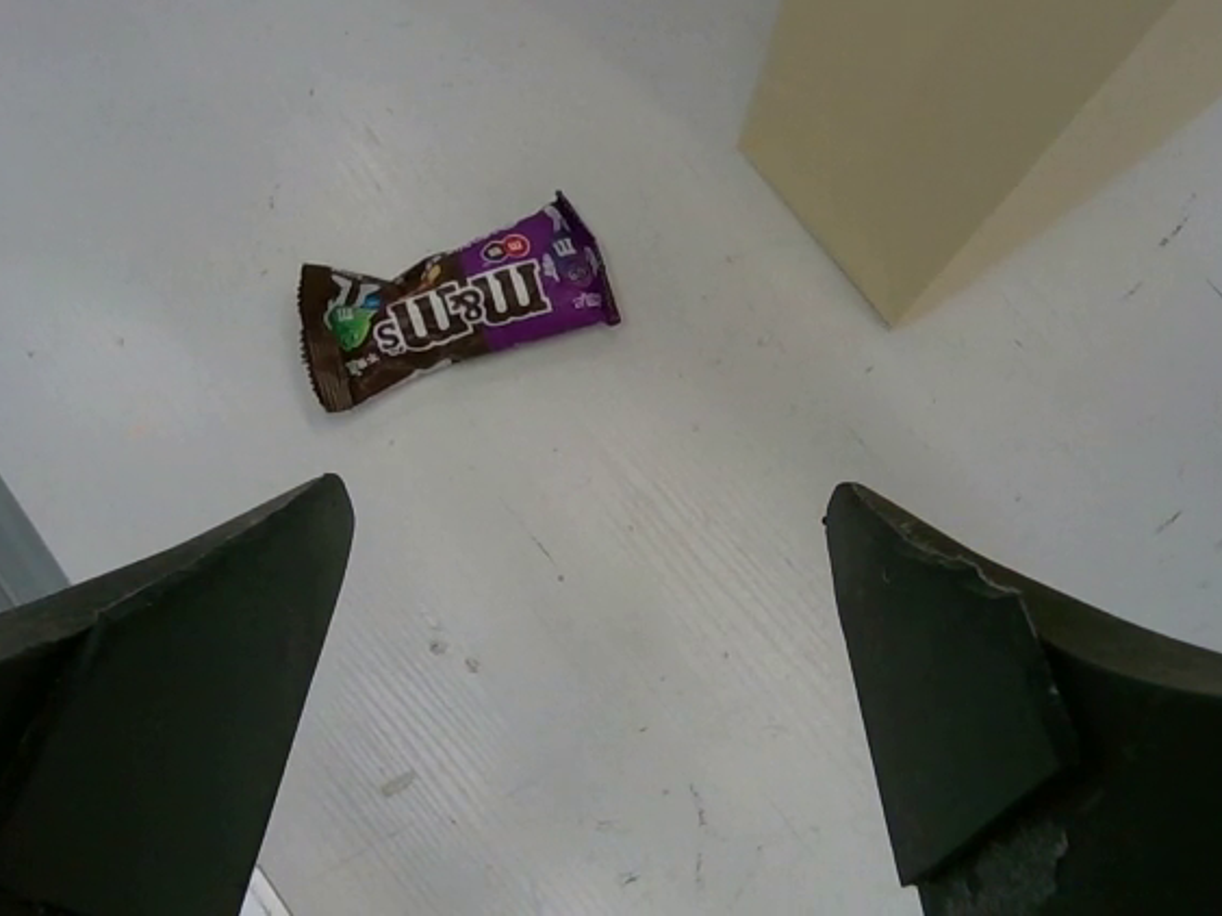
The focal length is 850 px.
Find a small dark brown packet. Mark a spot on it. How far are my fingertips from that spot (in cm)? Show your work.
Where the fingertips would meet: pixel (587, 502), depth ~ 14.9 cm
Small dark brown packet: pixel (524, 285), depth ~ 34.7 cm
Ahead = object depth - fingertip depth = 34.7 - 14.9 = 19.8 cm
Right of the fingertips ~ -3.4 cm
Down from the fingertips ~ -6.7 cm
Total distance = sqrt(ahead**2 + right**2 + down**2) = sqrt(19.8**2 + (-3.4)**2 + (-6.7)**2) = 21.2 cm
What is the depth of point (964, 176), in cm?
28.3
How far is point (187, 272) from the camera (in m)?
0.368
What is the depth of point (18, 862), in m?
0.071
